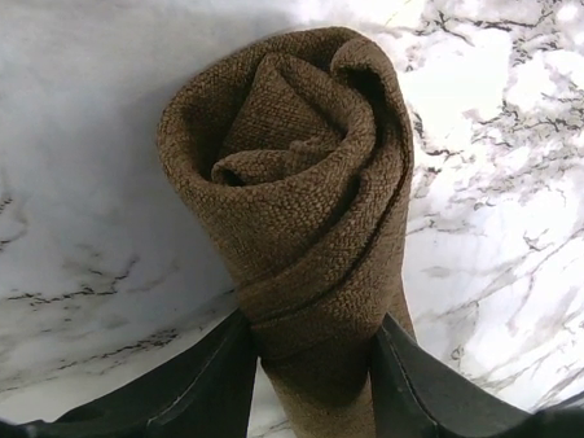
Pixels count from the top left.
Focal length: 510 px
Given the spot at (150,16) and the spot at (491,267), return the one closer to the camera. spot at (150,16)
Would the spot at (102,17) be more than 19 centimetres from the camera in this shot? No
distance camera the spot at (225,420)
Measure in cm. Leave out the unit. 10.2
